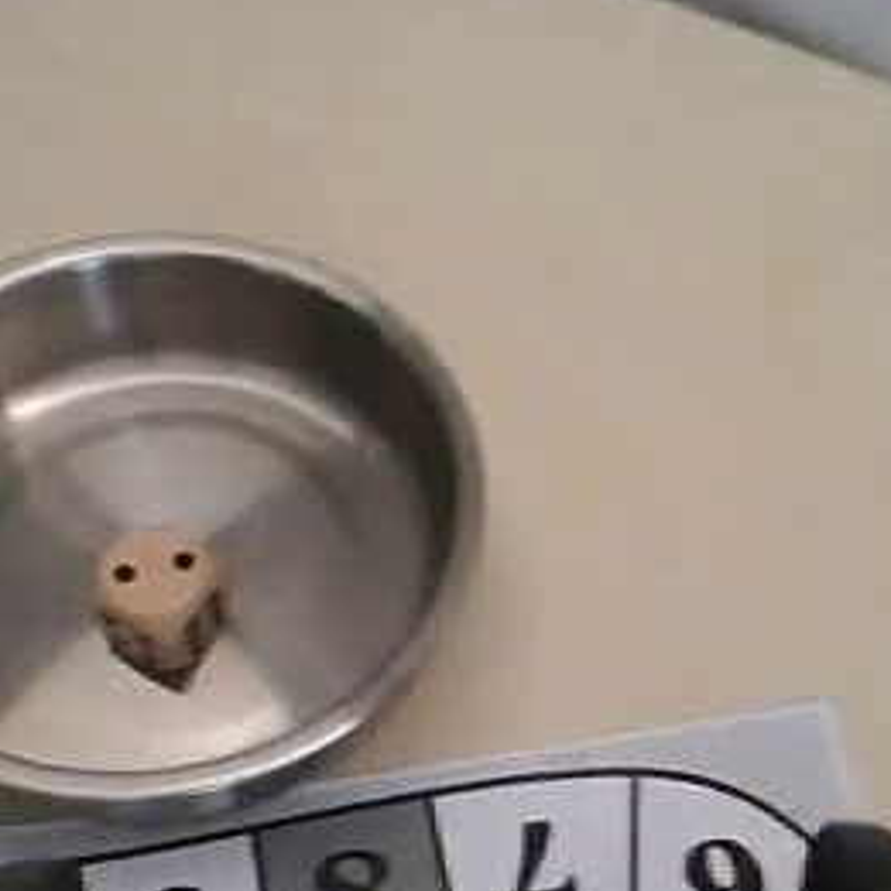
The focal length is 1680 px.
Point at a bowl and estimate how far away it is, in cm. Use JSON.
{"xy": [217, 392], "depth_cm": 50.4}
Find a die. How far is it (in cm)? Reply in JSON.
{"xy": [162, 580], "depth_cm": 43.5}
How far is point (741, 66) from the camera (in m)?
0.594
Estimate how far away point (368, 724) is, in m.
0.406
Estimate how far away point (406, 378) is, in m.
0.462
